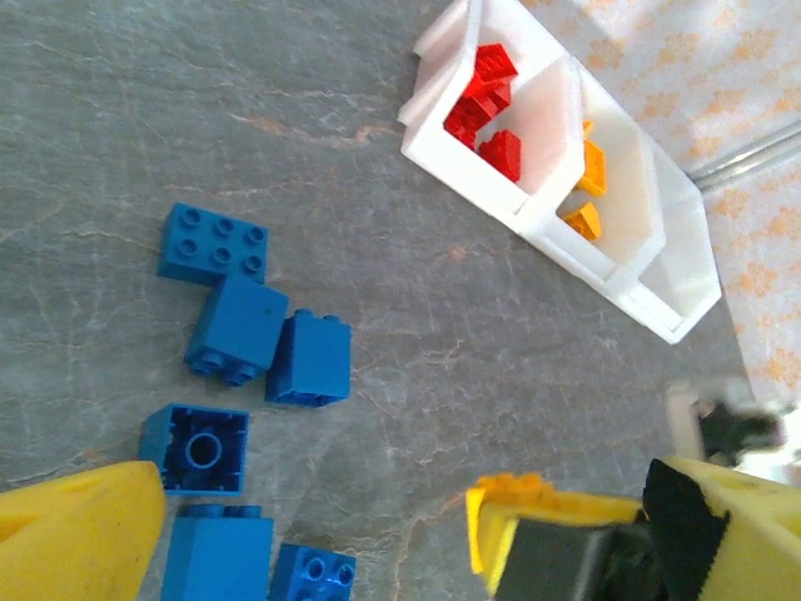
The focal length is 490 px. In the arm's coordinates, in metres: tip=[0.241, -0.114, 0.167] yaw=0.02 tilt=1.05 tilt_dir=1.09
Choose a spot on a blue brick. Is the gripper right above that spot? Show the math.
Blue brick: at (238, 331)
Where the gripper would land: (195, 501)
Error right in the picture ≈ 0.010 m
Error up in the picture ≈ 0.072 m
Picture right, in the arm's axes = (cos(yaw), sin(yaw)) = (cos(0.02), sin(0.02)) = (1.000, 0.020)
Picture up, in the arm's axes = (-sin(yaw), cos(yaw)) = (-0.020, 1.000)
Move = error right × picture right + error up × picture up = 0.010 × (1.000, 0.020) + 0.072 × (-0.020, 1.000) = (0.009, 0.072) m
Target = tip + move = (0.241, -0.114) + (0.009, 0.072) = (0.250, -0.042) m
Length of the move = √(0.009² + 0.072²) = 0.073 m
Lined up (within 0.02 m)? 0.073 ≥ 0.02, so no
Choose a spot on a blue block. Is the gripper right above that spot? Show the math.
Blue block: at (207, 244)
Where the gripper would land: (195, 501)
Error right in the picture ≈ -0.007 m, after correcting for the viewing angle (in raw pixels, the point is right of the landing spot)
Error up in the picture ≈ 0.115 m
Picture right, in the arm's axes = (cos(yaw), sin(yaw)) = (cos(0.02), sin(0.02)) = (1.000, 0.020)
Picture up, in the arm's axes = (-sin(yaw), cos(yaw)) = (-0.020, 1.000)
Move = error right × picture right + error up × picture up = -0.007 × (1.000, 0.020) + 0.115 × (-0.020, 1.000) = (-0.009, 0.115) m
Target = tip + move = (0.241, -0.114) + (-0.009, 0.115) = (0.232, 0.001) m
Length of the move = √((-0.009)² + 0.115²) = 0.115 m
Lined up (within 0.02 m)? 0.115 ≥ 0.02, so no
